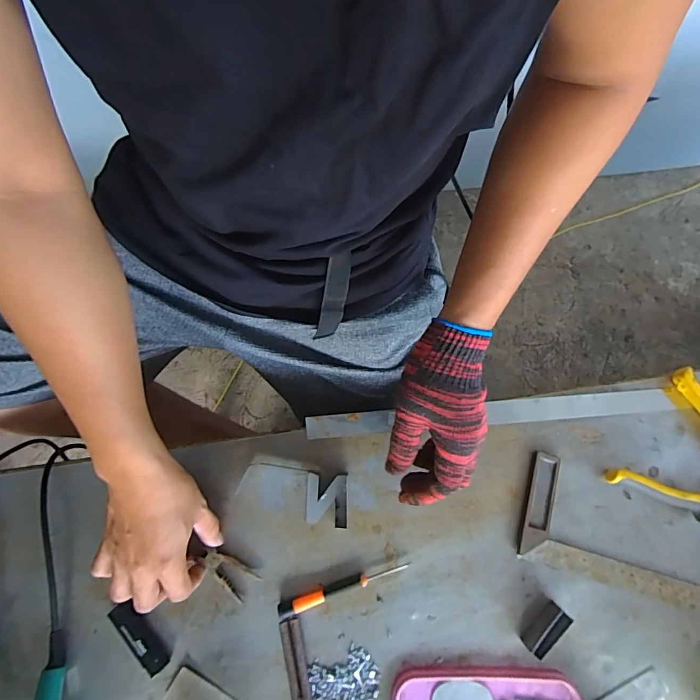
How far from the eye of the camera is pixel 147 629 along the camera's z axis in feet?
1.446

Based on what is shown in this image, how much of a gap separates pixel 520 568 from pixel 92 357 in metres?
0.467

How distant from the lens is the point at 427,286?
1.568ft

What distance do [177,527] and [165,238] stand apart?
0.290 meters

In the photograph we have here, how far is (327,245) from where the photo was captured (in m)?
0.395

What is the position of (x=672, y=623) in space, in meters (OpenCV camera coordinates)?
(0.336, 0.285, 0.444)

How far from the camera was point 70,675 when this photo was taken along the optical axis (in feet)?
1.453

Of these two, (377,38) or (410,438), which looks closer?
(377,38)

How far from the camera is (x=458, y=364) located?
0.346 meters

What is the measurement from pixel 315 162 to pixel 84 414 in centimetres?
27.2

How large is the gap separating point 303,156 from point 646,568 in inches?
20.91

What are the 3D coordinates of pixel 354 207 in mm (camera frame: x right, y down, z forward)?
(3, -111, 329)

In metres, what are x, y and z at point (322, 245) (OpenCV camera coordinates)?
(-0.025, -0.097, 0.393)

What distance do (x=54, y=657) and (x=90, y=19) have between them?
56.0 cm

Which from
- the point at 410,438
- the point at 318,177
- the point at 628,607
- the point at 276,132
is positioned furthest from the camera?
the point at 628,607

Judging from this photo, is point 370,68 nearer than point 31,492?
Yes

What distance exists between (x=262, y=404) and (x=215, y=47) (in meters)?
1.085

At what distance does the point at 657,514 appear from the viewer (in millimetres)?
465

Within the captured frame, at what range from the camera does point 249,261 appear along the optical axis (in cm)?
42.5

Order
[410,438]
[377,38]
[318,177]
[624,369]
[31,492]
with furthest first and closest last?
[624,369]
[31,492]
[410,438]
[318,177]
[377,38]

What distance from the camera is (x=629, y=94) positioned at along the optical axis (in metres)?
0.298

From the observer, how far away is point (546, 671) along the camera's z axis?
1.434 feet

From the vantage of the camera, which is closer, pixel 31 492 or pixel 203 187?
pixel 203 187
